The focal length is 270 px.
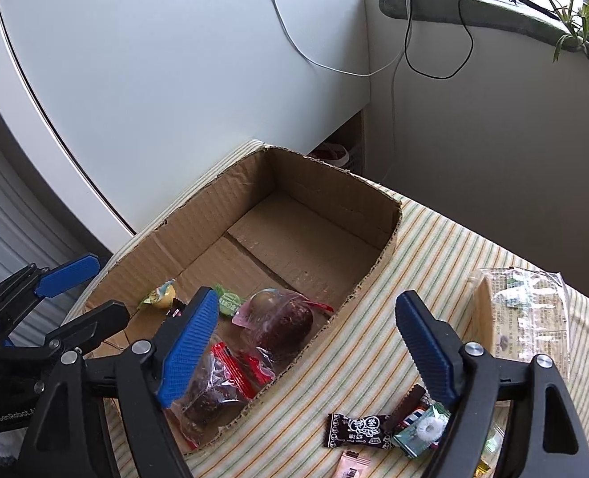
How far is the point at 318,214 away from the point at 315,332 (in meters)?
0.13

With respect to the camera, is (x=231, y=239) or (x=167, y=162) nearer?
(x=231, y=239)

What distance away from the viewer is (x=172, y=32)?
231 millimetres

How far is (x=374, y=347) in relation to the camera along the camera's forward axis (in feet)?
0.66

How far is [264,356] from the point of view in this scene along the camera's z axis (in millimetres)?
178

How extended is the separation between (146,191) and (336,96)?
0.43m

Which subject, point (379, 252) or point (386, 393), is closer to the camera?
point (386, 393)

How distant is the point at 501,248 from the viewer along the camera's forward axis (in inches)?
8.73

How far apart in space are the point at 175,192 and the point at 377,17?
54.7 cm

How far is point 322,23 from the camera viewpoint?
383mm

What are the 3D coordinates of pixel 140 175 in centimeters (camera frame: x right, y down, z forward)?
(-19.8, -7.8, 30.5)

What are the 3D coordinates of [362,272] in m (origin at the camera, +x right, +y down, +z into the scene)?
(0.059, 0.030, 0.235)

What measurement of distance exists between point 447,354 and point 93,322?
0.525 feet

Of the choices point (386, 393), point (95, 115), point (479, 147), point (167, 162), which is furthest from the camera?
point (479, 147)

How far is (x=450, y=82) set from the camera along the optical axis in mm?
435

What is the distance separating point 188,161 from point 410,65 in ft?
1.63

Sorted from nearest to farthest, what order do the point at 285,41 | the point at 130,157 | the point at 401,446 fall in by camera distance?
the point at 401,446 < the point at 130,157 < the point at 285,41

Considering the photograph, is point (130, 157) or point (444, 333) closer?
point (444, 333)

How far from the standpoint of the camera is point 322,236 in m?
0.27

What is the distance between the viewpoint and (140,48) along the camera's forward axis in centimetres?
21.6

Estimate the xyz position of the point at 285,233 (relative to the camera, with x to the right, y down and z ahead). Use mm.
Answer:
(-9, -6, 277)

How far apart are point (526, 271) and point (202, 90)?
414mm

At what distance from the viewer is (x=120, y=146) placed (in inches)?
10.41
